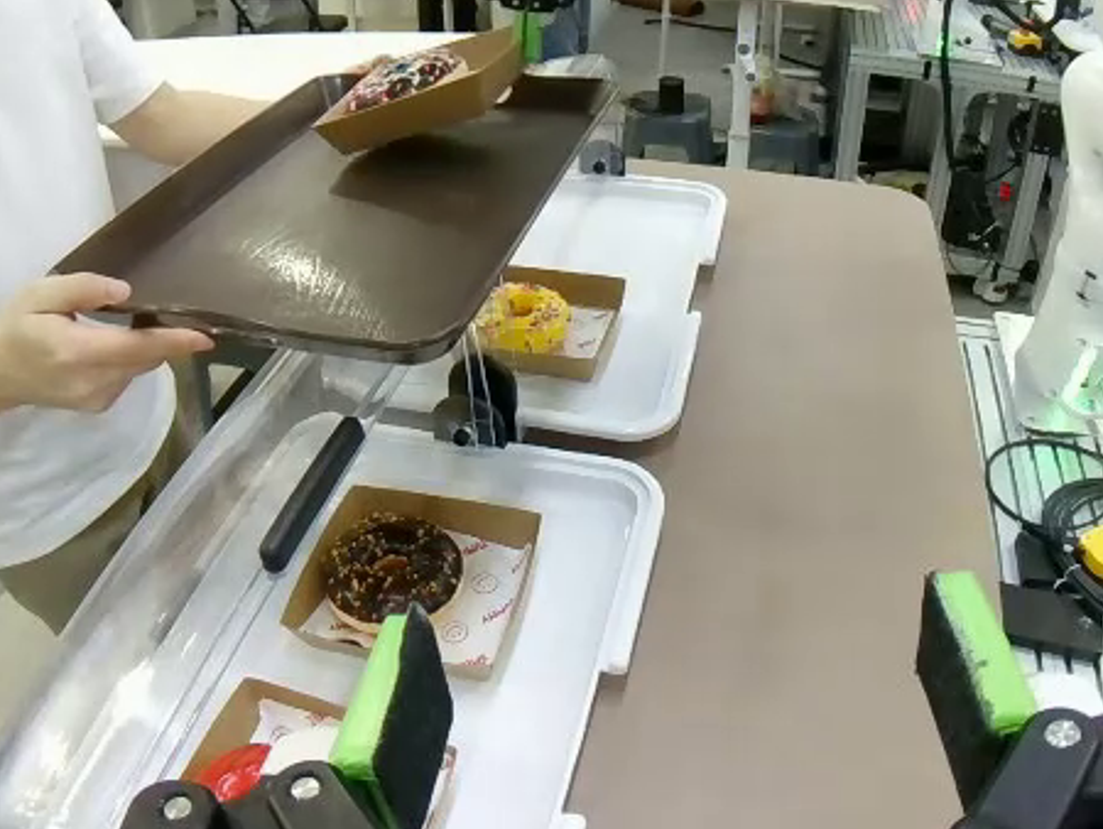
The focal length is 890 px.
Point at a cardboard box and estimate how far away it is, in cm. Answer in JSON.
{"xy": [491, 55], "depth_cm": 62.7}
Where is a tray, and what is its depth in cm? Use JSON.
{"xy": [278, 241], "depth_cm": 55.5}
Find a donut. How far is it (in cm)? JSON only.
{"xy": [523, 315], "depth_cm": 80.2}
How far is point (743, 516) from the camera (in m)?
0.64
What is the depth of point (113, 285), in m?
0.48
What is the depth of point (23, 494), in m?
0.67
